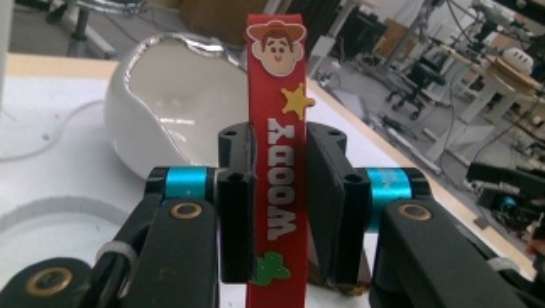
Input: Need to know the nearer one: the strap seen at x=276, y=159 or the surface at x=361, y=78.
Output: strap seen at x=276, y=159
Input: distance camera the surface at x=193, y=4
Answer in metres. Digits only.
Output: 2.52
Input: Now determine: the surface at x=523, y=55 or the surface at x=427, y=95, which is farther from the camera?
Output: surface at x=427, y=95
